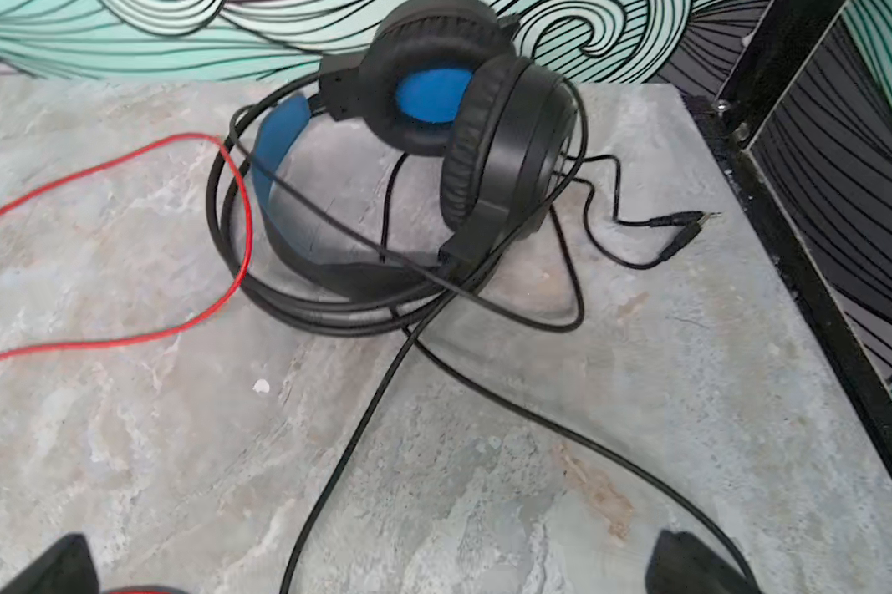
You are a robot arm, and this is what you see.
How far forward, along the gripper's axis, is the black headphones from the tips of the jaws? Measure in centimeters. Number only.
29.4
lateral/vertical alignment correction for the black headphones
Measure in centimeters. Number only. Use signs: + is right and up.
(+4.8, +0.9)
